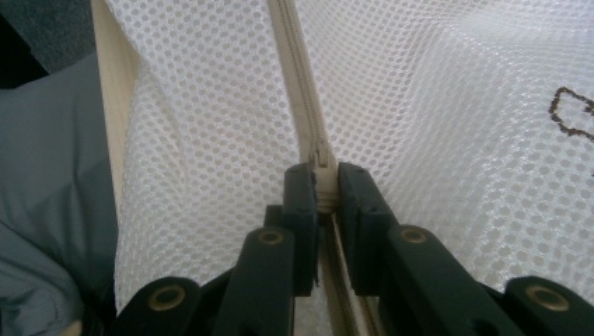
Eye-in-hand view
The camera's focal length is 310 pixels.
**Please tell me the depth of the surface at x=182, y=123 as seen from the camera. Use meters. No need to be exact. Answer in JSON.**
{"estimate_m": 0.10}

**Please tell me the depth of the surface at x=551, y=296 as seen from the camera. Use meters. No need to be exact. Answer in JSON.**
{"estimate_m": 0.05}

**Please tell me the depth of the surface at x=233, y=286 as seen from the camera. Use meters. No need to be exact. Answer in JSON.**
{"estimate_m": 0.05}

**Please tell me the depth of the surface at x=276, y=114 as seen from the camera. Use meters. No need to be exact. Answer in JSON.**
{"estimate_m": 0.10}

**Please tell me the depth of the surface at x=584, y=129 as seen from the camera. Use meters. No need to be exact. Answer in JSON.**
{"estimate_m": 0.11}

**Please tell me the depth of the surface at x=360, y=270 as seen from the camera. Use meters. No need to be exact. Answer in JSON.**
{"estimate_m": 0.07}

**I'm wondering how far the surface at x=182, y=123 is from the surface at x=276, y=114. Use meters. No need to be exact. Answer in JSON.**
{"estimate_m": 0.03}

**What's the z-distance of the surface at x=488, y=86 from the camera? Use meters. No need to be exact. Answer in JSON.**
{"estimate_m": 0.13}

